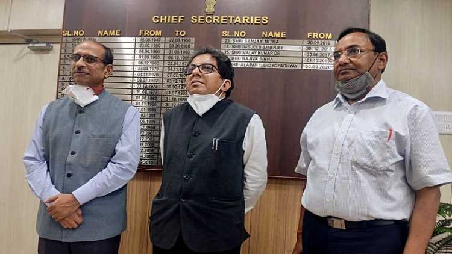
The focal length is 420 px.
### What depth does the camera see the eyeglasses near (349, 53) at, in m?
about 1.52 m

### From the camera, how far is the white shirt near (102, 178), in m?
about 1.64 m

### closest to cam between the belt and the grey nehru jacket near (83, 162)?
the belt

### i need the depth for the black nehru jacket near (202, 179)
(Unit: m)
about 1.62 m

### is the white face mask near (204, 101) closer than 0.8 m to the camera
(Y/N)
N

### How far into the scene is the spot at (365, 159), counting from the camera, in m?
about 1.42 m

